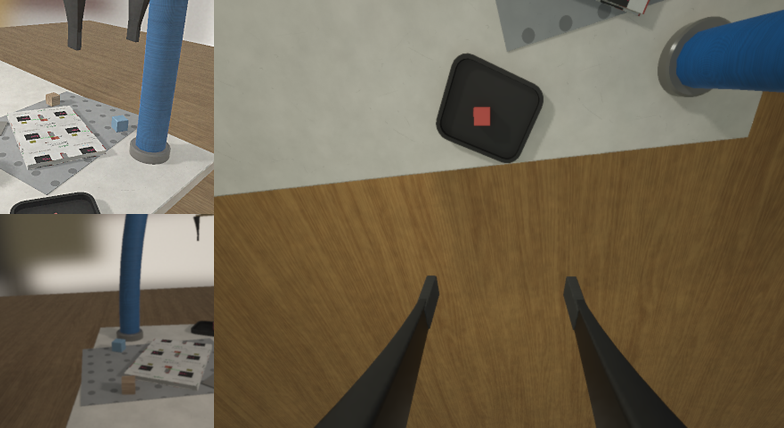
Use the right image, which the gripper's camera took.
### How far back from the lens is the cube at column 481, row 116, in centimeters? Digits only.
35.3

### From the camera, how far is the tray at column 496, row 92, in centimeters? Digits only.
36.0

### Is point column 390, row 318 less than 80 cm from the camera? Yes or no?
no

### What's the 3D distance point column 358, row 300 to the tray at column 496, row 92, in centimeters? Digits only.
146.6

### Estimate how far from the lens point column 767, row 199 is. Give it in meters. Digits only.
1.132

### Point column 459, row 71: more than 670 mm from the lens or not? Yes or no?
no

